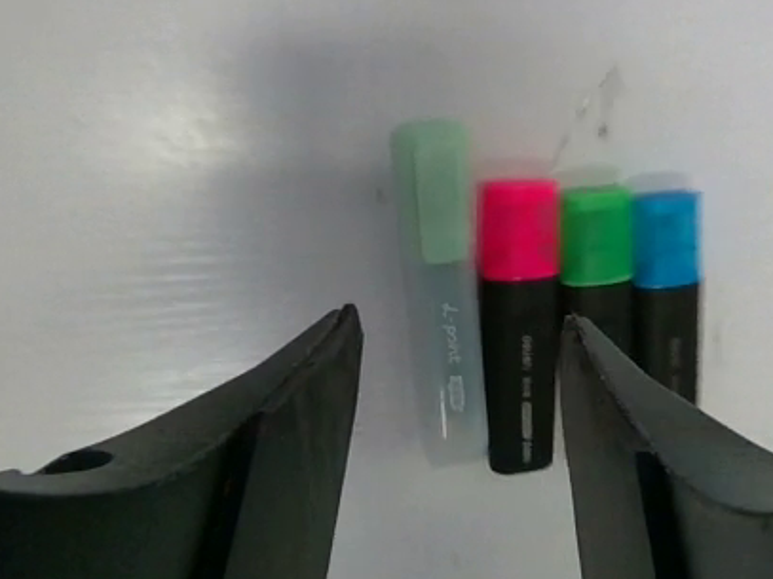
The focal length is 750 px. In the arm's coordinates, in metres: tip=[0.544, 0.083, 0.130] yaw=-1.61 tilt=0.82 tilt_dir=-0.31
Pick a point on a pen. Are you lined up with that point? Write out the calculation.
Pen: at (519, 209)
Going straight down, the gripper lands at: (389, 267)
Offset right in the image ≈ 0.040 m
Offset up in the image ≈ 0.021 m
Image right, in the arm's axes = (cos(yaw), sin(yaw)) = (cos(-1.61), sin(-1.61)) = (-0.039, -0.999)
Image up, in the arm's axes = (-sin(yaw), cos(yaw)) = (0.999, -0.039)
Move = offset right × image right + offset up × image up = 0.040 × (-0.039, -0.999) + 0.021 × (0.999, -0.039) = (0.019, -0.041) m
Target = tip + move = (0.544, 0.083) + (0.019, -0.041) = (0.563, 0.042) m
Distance to move = √(0.019² + (-0.041)²) = 0.045 m
Lined up (within 0.02 m)? 0.045 ≥ 0.02, so no
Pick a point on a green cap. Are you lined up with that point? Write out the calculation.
Green cap: at (595, 215)
Going straight down, the gripper lands at: (389, 267)
Offset right in the image ≈ 0.067 m
Offset up in the image ≈ 0.018 m
Image right, in the arm's axes = (cos(yaw), sin(yaw)) = (cos(-1.61), sin(-1.61)) = (-0.039, -0.999)
Image up, in the arm's axes = (-sin(yaw), cos(yaw)) = (0.999, -0.039)
Move = offset right × image right + offset up × image up = 0.067 × (-0.039, -0.999) + 0.018 × (0.999, -0.039) = (0.015, -0.068) m
Target = tip + move = (0.544, 0.083) + (0.015, -0.068) = (0.559, 0.015) m
Distance to move = √(0.015² + (-0.068)²) = 0.070 m
Lined up (within 0.02 m)? 0.070 ≥ 0.02, so no
